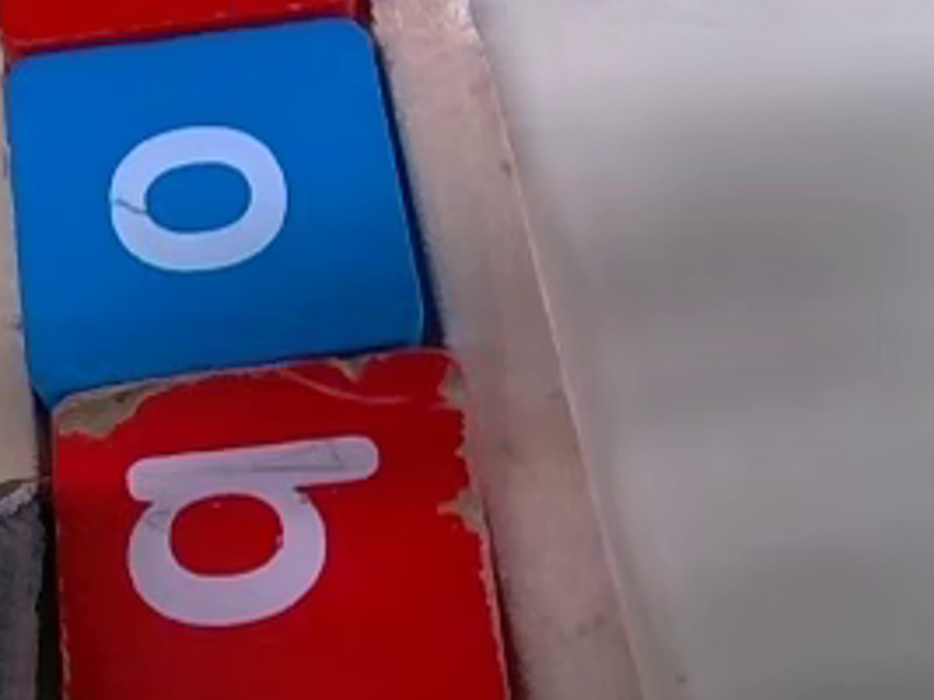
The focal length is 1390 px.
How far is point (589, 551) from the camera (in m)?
0.10
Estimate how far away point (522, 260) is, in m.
0.11
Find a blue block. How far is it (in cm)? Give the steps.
Pixel: (211, 215)
Endpoints: (18, 232), (401, 172)
Size in pixels = sqrt((401 - 18)^2 + (232 - 172)^2) = 388 px
Real size: about 3.0 cm
Depth = focal length * real size / size in pixels = 1390 * 3.0 / 388 = 10.7 cm
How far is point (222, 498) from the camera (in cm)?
9.9
